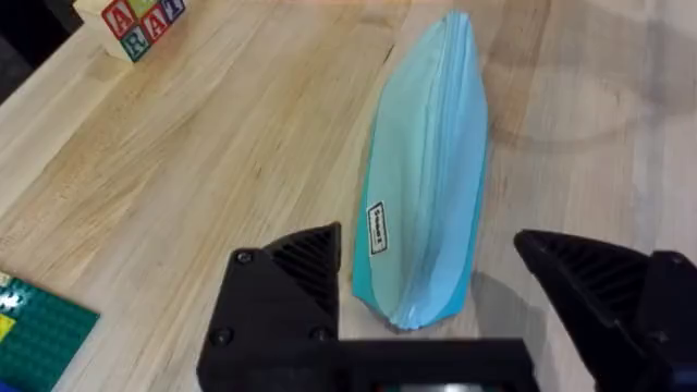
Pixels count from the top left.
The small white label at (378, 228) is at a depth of 24.9 cm.
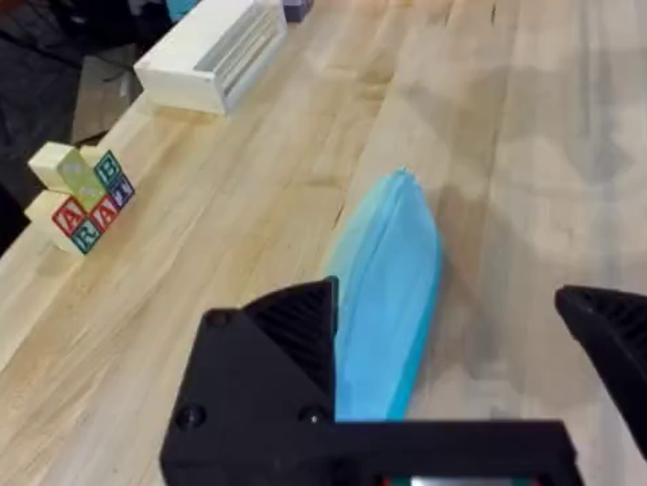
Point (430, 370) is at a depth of 36.9 cm.
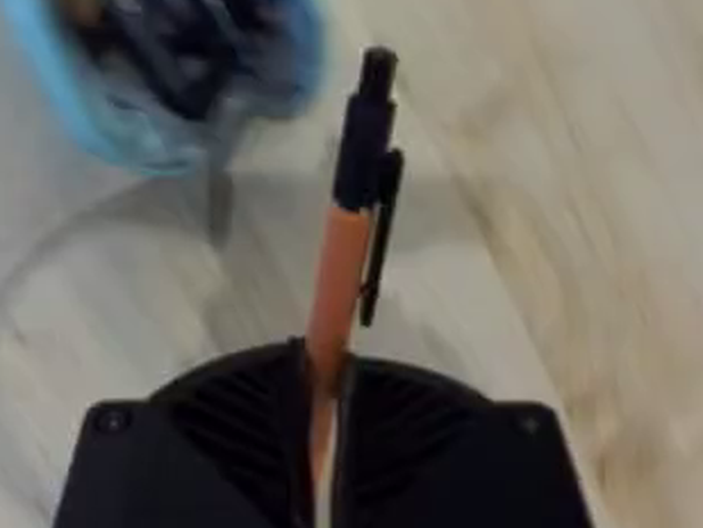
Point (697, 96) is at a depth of 41.5 cm.
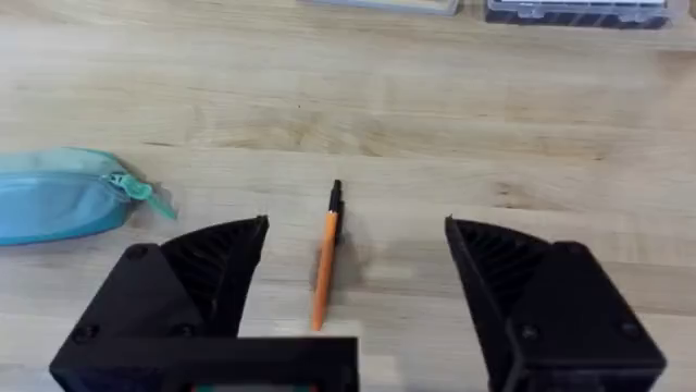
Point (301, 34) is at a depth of 44.2 cm.
